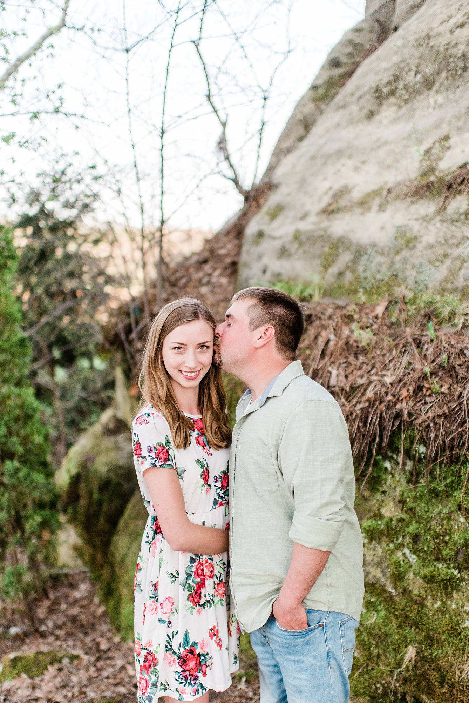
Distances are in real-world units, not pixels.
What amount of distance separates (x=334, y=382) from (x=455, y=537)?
1.24 meters

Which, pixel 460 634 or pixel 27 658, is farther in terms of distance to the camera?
pixel 27 658

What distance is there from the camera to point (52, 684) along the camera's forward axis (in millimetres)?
3954

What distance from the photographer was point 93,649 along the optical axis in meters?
4.52

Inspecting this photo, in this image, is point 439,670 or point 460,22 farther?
point 460,22

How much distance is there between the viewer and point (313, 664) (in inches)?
77.2

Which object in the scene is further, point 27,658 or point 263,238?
point 263,238

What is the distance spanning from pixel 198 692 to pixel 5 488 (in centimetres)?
306

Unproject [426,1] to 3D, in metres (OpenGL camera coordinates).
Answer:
(2.17, 3.95, -5.35)

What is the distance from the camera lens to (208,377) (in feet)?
8.77

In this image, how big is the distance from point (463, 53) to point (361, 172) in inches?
51.7

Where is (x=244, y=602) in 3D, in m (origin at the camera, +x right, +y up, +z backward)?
(0.05, -1.14, -2.13)

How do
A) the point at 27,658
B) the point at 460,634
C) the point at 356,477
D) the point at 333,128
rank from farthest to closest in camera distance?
the point at 333,128 → the point at 27,658 → the point at 356,477 → the point at 460,634

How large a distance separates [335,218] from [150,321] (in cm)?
216

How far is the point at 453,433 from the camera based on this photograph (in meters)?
2.74

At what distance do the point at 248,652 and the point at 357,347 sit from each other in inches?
103

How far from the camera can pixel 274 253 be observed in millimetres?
5356

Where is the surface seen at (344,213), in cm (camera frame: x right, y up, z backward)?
(110, 138, -474)

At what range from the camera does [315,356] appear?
369 centimetres

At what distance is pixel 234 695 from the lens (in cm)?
359

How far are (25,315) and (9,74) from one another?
6051 mm

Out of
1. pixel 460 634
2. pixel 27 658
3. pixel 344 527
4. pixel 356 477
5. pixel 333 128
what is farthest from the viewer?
pixel 333 128

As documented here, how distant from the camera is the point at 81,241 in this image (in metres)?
7.55
